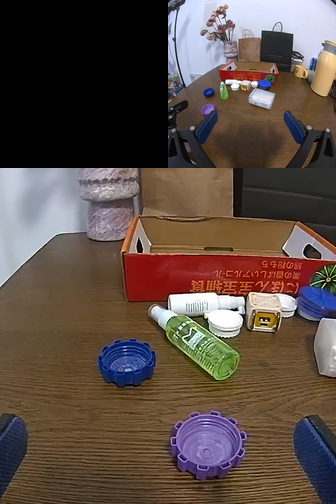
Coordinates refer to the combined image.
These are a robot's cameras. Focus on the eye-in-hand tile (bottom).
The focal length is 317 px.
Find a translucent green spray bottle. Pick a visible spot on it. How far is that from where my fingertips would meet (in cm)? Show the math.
Where the fingertips would meet: pixel (158, 405), depth ≈ 13.1 cm
Translucent green spray bottle: pixel (199, 343), depth ≈ 30.0 cm
Forward = object depth - fingertip depth = 30.0 - 13.1 = 16.9 cm
Right of the fingertips ≈ 3.8 cm
Down from the fingertips ≈ -1.5 cm
Straight-line distance = √(forward² + right² + down²) = √(16.9² + 3.8² + (-1.5)²) = 17.4 cm
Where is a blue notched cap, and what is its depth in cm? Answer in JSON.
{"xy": [126, 361], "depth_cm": 30.3}
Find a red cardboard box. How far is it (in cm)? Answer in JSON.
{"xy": [234, 278], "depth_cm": 40.5}
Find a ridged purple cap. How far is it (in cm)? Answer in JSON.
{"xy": [209, 451], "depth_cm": 21.2}
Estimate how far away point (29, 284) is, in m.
0.486
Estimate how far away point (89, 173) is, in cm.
57.7
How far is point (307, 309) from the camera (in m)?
0.373
